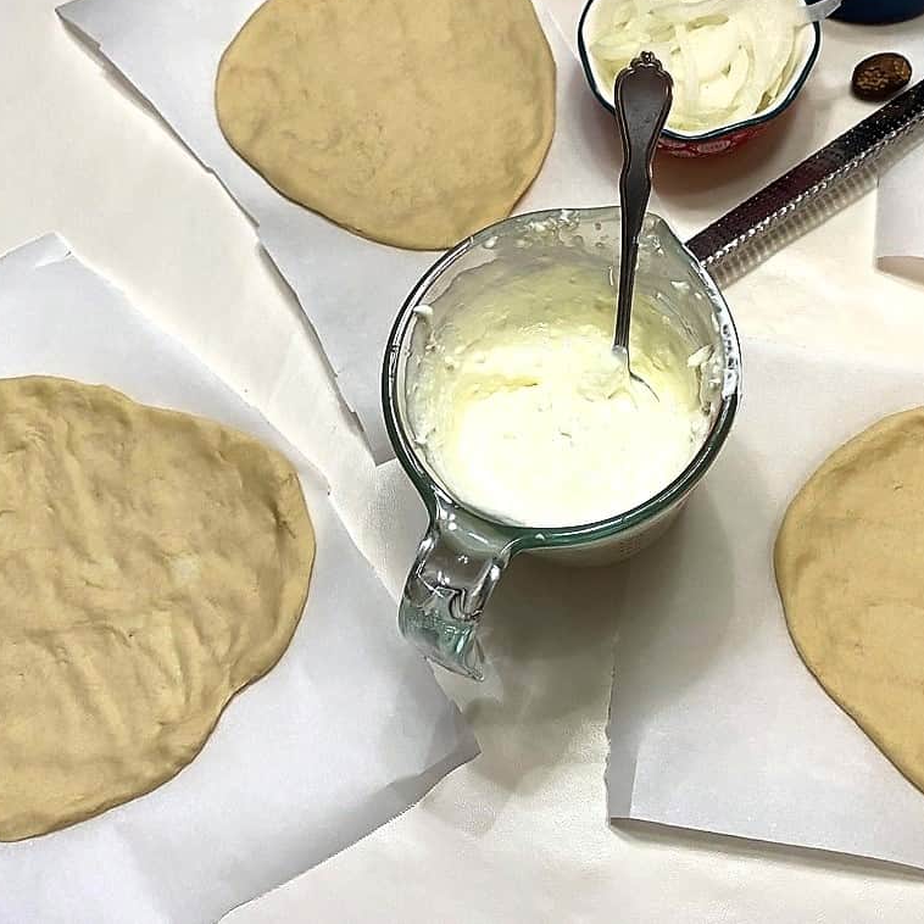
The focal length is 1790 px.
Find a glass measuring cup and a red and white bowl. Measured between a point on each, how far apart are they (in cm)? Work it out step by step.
Glass measuring cup: at (488, 536), depth ≈ 61.7 cm
Red and white bowl: at (729, 129), depth ≈ 75.7 cm
Gap in the image plane ≈ 18.3 cm
Depth gap = 75.7 - 61.7 = 14.0 cm
Straight-line distance = √(gap in the image plane² + depth gap²) = √(18.3² + 14.0²) = 23.0 cm
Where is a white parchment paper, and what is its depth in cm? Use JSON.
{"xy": [206, 17], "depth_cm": 82.3}
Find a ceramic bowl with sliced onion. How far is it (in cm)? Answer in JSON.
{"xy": [703, 38], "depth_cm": 77.4}
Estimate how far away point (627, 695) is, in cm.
69.5
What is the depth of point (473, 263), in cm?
67.1
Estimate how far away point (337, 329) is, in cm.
76.0
